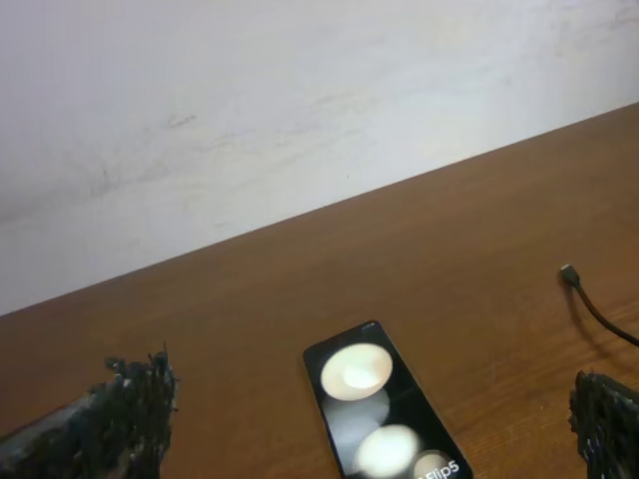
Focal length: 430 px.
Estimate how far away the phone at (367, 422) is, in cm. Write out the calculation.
True span ≈ 7.2 cm
Edge pixels: (329, 439), (425, 397)
Apparent span = √((425 - 329)² + (439 - 397)²) = 105 px
Depth = focal length × true span / apparent span = 430 × 7.2 / 105 = 29.5 cm
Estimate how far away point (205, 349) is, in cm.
41.5
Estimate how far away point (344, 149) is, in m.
0.615
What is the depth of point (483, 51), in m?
0.612
